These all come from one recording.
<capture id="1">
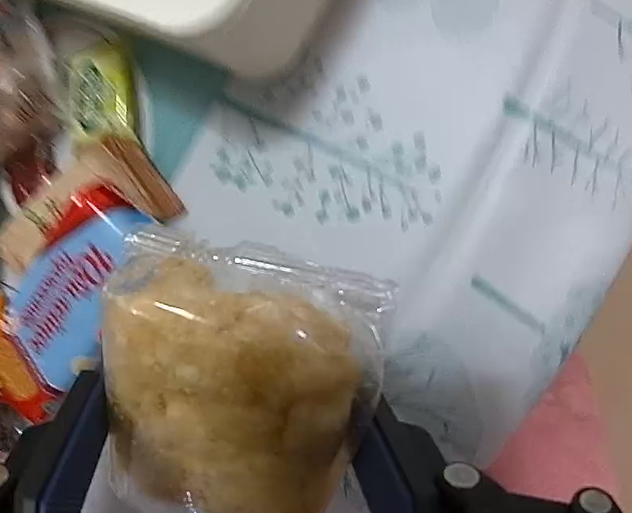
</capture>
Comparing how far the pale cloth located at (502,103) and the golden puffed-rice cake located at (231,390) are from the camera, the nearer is the golden puffed-rice cake.
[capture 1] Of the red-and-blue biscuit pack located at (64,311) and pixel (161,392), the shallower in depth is pixel (161,392).
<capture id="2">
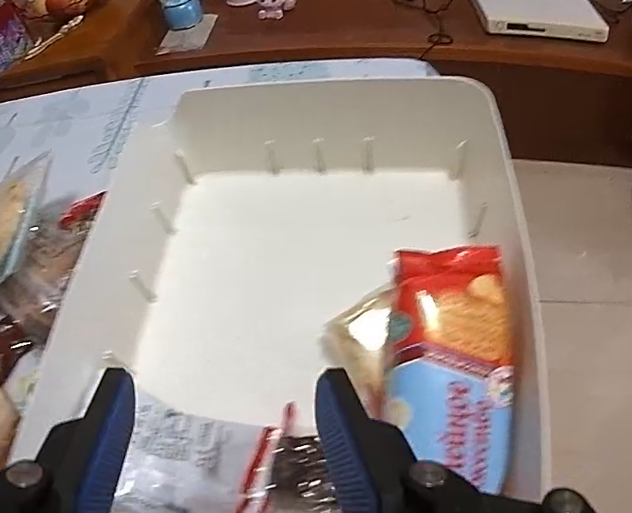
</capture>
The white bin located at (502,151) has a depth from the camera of 10.4 inches.
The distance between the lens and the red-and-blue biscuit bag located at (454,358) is 8.7 inches.
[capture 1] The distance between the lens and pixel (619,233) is 7.8 inches.
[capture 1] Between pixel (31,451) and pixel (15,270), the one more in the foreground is pixel (31,451).
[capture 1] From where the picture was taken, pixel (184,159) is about 10.0 inches away.
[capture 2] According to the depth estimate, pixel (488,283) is 9.1 inches from the camera.
